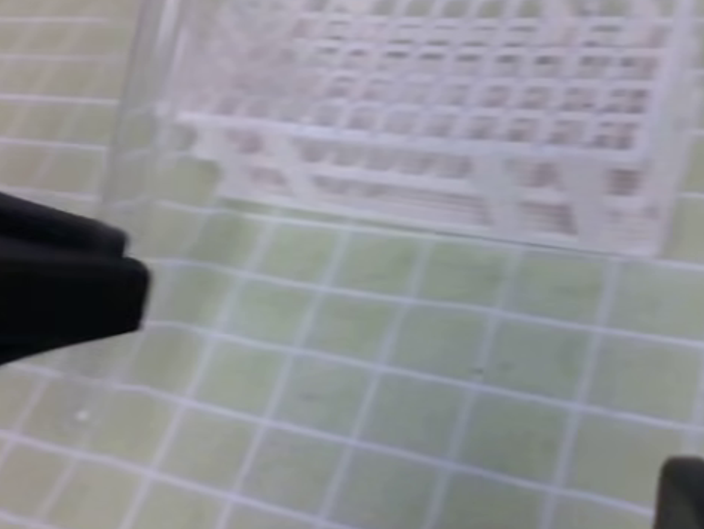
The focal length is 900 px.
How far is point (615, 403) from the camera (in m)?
0.385
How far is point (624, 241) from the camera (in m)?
0.418
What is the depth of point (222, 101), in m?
0.467
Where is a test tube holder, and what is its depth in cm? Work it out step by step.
Position in the image: (462, 103)
Opposite edges: (190, 80), (690, 119)
Apparent span = sqrt((690 - 190)**2 + (119 - 80)**2) = 502 px
Real span ~ 25.3 cm
Depth = focal length * real span / apparent span = 900 * 25.3 / 502 = 45.4 cm
